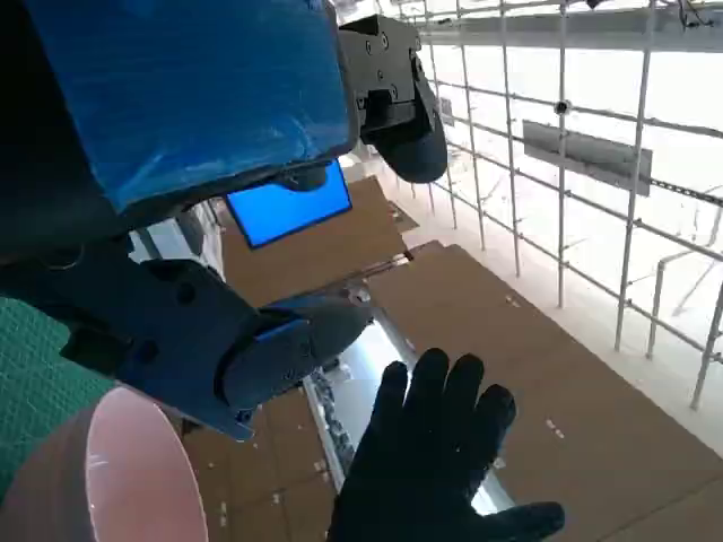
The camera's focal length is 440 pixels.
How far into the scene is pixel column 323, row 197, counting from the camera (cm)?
about 158.6 centimetres
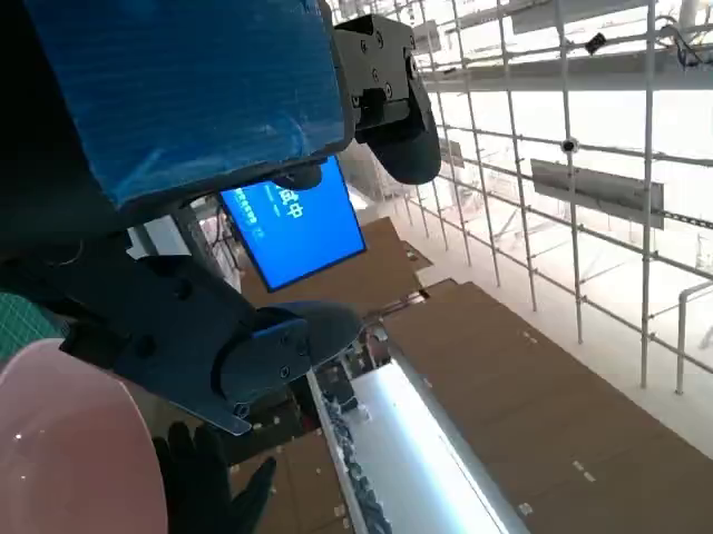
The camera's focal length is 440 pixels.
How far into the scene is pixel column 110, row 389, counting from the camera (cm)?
about 35.8 centimetres
